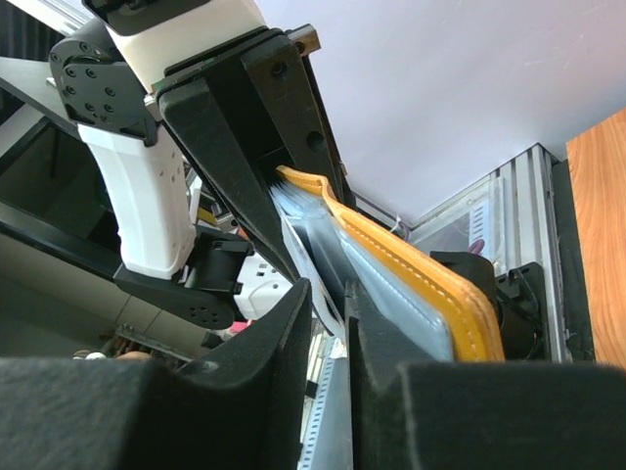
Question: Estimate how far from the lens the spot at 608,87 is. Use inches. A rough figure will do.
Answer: Somewhere near 20 inches.

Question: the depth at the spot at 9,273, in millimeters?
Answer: Roughly 4009 millimeters.

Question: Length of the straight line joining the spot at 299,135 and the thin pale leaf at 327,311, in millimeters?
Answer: 75 millimeters

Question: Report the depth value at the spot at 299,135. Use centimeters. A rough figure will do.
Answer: That's 18 centimeters.

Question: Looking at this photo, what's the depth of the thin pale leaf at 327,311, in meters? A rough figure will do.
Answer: The depth is 0.16 meters.

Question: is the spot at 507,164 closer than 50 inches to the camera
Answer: yes

